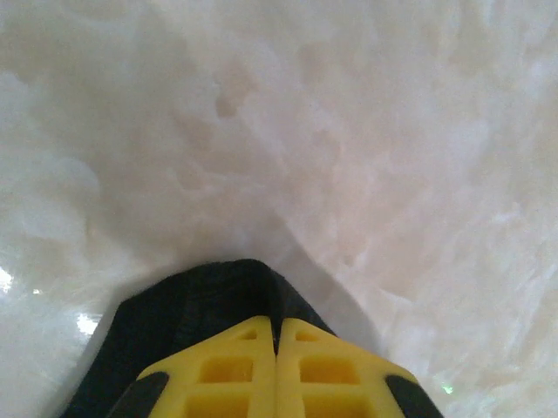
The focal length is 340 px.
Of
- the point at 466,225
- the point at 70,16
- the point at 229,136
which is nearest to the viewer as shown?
the point at 70,16

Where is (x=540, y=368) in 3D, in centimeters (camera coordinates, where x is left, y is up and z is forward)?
(-17.6, -10.4, 22.4)

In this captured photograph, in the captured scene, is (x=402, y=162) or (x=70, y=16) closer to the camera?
(x=70, y=16)

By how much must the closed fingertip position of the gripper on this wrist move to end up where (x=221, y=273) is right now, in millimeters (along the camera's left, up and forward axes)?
(16, 16, 11)

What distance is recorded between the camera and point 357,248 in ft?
0.41

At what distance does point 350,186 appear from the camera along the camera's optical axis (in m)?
0.12

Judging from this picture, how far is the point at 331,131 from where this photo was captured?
10.6 centimetres

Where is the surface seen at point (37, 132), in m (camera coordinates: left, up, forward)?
(0.054, 0.018, 0.077)

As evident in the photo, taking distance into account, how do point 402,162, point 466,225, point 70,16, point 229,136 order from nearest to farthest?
point 70,16
point 229,136
point 402,162
point 466,225

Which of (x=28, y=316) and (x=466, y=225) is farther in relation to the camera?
(x=466, y=225)

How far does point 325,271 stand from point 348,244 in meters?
0.01

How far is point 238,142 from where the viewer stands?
0.10 meters

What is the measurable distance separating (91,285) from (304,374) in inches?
2.46

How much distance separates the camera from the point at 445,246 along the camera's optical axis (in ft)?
0.47

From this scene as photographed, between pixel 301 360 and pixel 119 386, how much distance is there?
6.3cm

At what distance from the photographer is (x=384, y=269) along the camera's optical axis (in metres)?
0.14

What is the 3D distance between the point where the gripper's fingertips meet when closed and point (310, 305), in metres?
0.04

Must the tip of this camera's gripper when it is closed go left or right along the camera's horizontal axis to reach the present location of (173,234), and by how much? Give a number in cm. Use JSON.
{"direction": "left", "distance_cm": 2.9}

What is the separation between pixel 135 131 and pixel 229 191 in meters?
0.03

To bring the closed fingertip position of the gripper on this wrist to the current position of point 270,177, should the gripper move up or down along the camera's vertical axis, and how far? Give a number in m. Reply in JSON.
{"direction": "up", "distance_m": 0.045}

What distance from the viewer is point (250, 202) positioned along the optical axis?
0.10 meters

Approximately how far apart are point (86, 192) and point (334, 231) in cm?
7.7

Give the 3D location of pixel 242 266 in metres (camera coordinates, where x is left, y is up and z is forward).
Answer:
(0.009, -0.017, 0.106)

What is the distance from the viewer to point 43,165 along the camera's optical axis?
3.15 inches

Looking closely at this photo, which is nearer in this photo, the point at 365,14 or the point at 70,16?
the point at 70,16

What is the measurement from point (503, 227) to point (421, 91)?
8.5 cm

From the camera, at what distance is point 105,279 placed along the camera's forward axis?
0.10m
